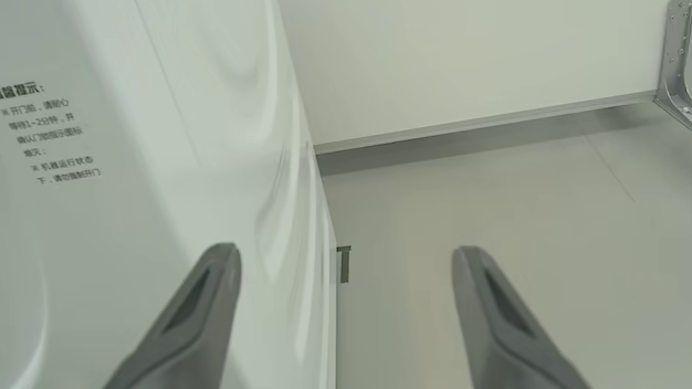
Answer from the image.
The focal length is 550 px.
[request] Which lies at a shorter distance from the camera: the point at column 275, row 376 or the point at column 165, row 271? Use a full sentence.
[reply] In the comparison between the point at column 275, row 376 and the point at column 165, row 271, the closer to the camera is the point at column 165, row 271.
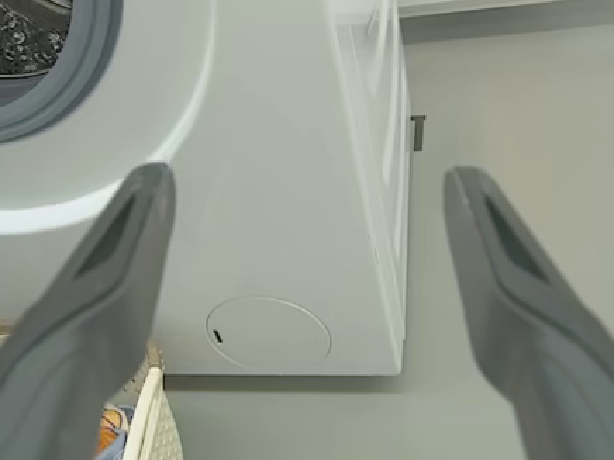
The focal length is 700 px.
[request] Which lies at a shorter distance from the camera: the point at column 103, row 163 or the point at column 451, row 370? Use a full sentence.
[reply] In the comparison between the point at column 103, row 163 and the point at column 451, row 370, the closer to the camera is the point at column 103, row 163.
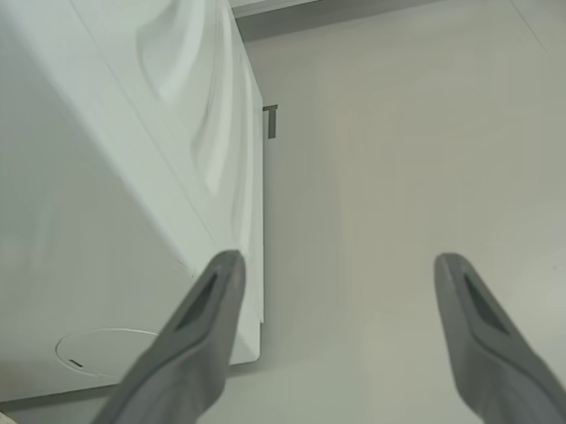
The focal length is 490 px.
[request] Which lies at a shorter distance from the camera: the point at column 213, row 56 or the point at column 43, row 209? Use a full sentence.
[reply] In the comparison between the point at column 213, row 56 and the point at column 43, row 209, the closer to the camera is the point at column 43, row 209.
